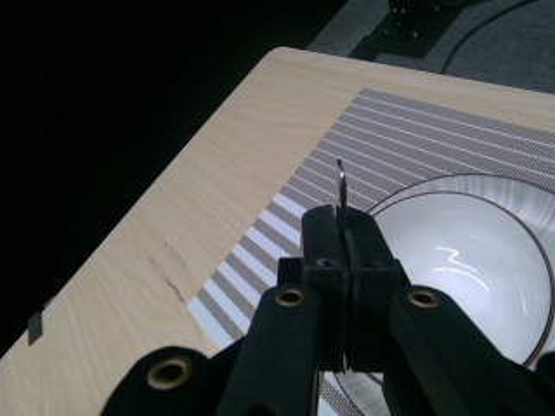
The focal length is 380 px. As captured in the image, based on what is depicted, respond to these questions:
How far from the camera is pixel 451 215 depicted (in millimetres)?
219

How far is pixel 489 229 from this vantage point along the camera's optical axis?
205 mm

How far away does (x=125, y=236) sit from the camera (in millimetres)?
505

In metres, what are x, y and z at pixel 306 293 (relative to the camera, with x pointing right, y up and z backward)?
(0.006, -0.017, -0.073)

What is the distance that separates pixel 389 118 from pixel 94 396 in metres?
0.41

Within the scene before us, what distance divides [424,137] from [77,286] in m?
0.46

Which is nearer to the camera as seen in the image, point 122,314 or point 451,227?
point 451,227

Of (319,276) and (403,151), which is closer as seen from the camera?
(319,276)

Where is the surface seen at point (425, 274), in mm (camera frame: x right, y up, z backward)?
(97, -44, -241)

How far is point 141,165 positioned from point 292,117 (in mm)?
567

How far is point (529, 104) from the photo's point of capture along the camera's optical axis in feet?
0.98

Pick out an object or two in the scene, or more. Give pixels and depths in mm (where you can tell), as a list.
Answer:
- striped grey-and-white placemat (450,137): 322 mm
- white bowl (458,260): 231 mm
- spoon (342,184)

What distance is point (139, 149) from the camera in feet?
2.93

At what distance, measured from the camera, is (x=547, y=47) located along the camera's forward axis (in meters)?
1.07

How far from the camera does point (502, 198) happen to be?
251 millimetres

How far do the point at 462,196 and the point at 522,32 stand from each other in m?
1.28

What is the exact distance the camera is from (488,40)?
3.933ft

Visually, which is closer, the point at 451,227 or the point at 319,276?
the point at 319,276
